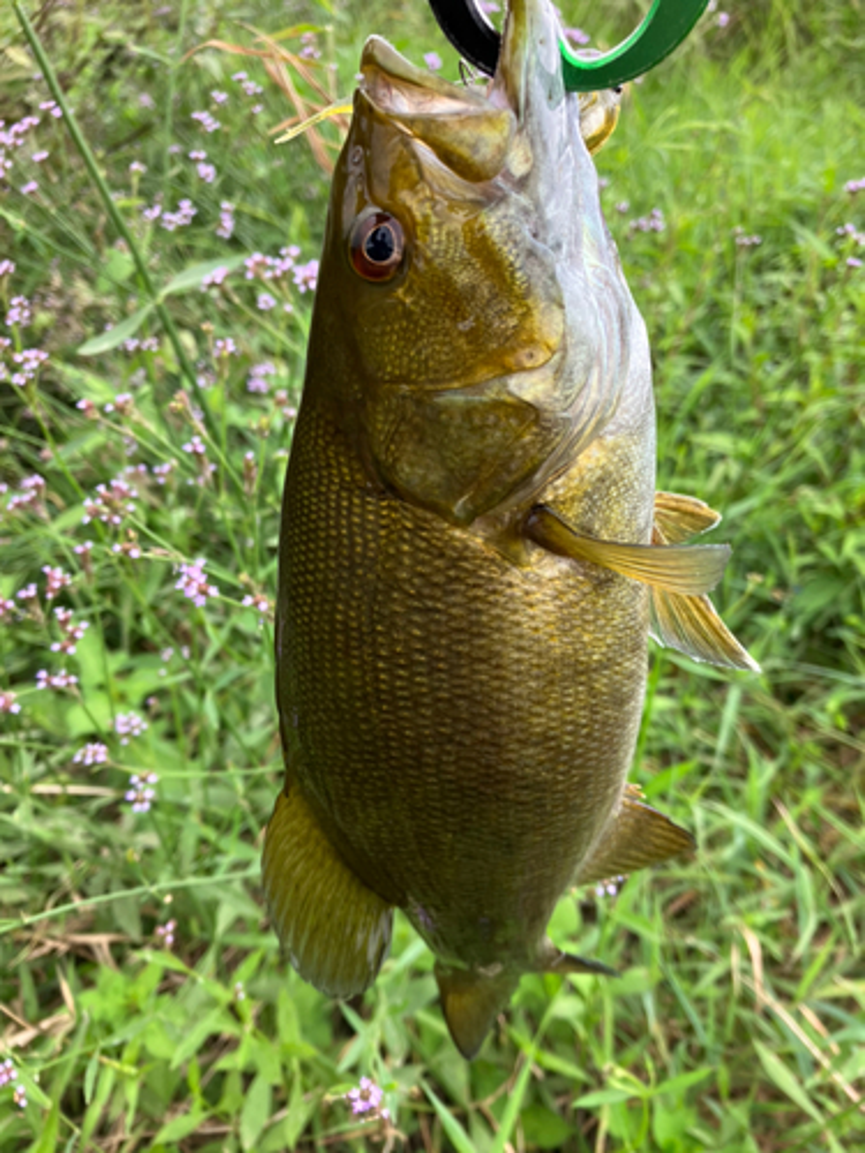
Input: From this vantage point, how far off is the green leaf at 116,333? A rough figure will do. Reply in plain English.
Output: The camera's distance to the green leaf at 116,333 comes out to 503 mm.
